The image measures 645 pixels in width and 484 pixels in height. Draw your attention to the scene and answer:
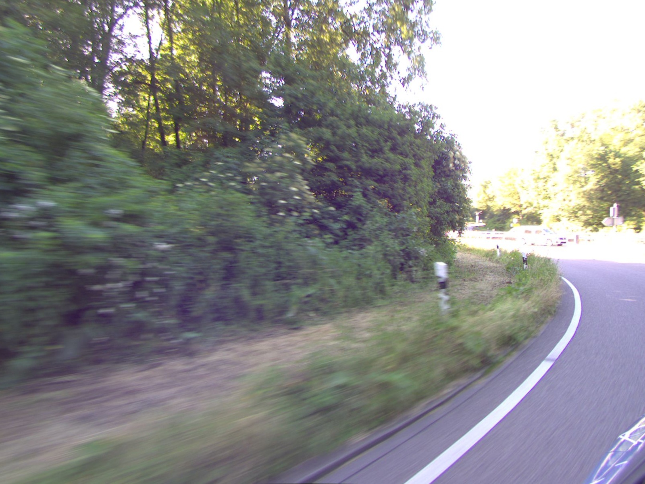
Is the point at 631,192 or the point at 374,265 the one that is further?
the point at 631,192

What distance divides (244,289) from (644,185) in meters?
76.2

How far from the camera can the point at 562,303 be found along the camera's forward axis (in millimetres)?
9607

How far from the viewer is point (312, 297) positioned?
321 inches

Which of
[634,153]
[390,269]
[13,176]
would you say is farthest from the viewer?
[634,153]

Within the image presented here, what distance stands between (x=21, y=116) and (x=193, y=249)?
3.22m

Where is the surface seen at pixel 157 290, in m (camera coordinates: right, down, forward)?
(-2.42, 0.68, 5.82)

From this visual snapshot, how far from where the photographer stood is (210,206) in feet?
24.5

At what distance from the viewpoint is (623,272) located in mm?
15764

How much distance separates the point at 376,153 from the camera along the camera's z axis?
13.6m

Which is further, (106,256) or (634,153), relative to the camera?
(634,153)

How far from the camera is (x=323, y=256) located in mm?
8777

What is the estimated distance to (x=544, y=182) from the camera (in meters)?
73.1

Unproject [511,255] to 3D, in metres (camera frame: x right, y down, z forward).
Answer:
(9.38, 0.61, 20.22)

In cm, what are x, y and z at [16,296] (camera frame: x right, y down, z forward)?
(-335, 58, 429)

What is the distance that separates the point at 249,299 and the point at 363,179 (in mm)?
6261

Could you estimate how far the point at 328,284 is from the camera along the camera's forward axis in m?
8.92

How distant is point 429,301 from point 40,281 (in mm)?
8059

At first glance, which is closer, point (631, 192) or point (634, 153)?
point (631, 192)

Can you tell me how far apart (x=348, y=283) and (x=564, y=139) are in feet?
259

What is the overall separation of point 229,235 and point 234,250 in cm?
67

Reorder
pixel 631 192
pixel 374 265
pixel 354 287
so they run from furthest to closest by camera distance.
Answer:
pixel 631 192, pixel 374 265, pixel 354 287

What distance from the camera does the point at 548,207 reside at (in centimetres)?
7551
